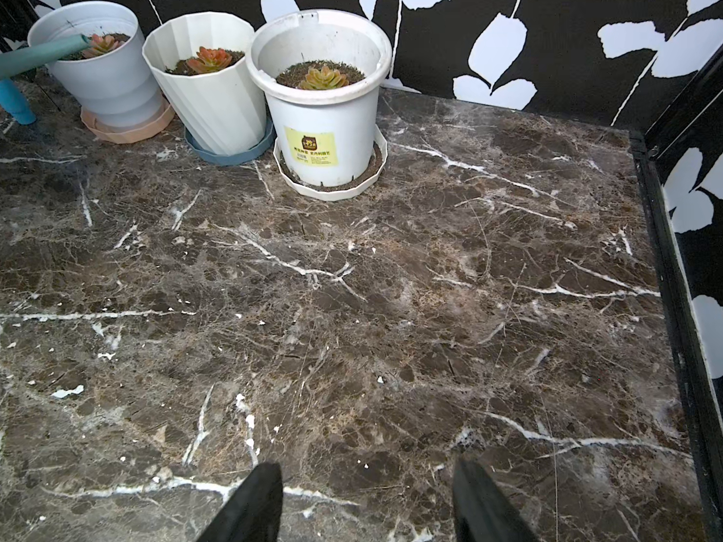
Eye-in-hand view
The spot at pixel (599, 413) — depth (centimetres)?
33.8 centimetres

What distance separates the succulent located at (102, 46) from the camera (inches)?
18.3 inches

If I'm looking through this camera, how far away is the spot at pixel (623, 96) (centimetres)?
55.0 centimetres

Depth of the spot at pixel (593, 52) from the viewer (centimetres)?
51.5 centimetres

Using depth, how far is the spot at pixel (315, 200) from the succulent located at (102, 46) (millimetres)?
350 millimetres

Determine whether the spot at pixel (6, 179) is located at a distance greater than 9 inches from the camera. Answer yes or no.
Yes

